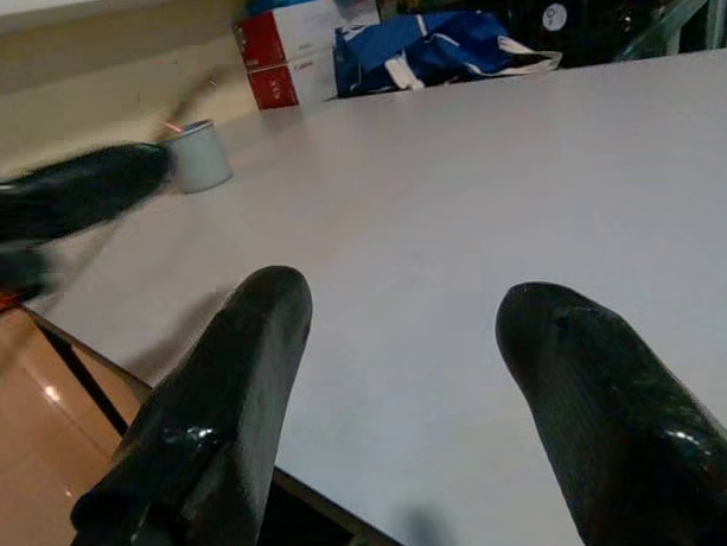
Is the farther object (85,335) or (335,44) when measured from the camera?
(335,44)

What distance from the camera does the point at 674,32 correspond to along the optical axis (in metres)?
0.858

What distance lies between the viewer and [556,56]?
777mm

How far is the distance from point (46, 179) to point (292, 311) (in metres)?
0.115

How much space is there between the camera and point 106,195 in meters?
0.166

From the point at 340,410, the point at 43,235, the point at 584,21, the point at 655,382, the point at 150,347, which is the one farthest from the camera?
the point at 584,21

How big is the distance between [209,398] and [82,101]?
1.011 m

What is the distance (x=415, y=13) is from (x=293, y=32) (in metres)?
0.244

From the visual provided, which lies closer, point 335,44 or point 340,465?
point 340,465

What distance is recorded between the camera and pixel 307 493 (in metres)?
0.193

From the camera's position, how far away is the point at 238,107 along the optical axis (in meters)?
1.074

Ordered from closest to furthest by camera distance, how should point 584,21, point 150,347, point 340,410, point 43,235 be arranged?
point 43,235, point 340,410, point 150,347, point 584,21

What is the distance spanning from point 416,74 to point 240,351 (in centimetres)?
85.4

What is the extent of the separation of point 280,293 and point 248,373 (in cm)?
2.5

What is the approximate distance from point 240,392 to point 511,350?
58mm

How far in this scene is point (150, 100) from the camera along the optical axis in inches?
37.29

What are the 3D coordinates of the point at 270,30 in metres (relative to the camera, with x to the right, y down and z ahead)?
(-0.183, -0.480, 0.944)

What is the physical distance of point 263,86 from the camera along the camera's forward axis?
105.4 cm

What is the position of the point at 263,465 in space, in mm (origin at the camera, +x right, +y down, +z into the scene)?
(-14, 28, 69)

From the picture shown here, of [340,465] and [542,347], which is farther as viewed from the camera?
[340,465]

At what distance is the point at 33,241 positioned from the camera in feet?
0.521

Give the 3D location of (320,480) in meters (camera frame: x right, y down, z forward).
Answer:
(-0.017, 0.083, 0.193)

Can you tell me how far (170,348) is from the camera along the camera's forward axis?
30.9cm
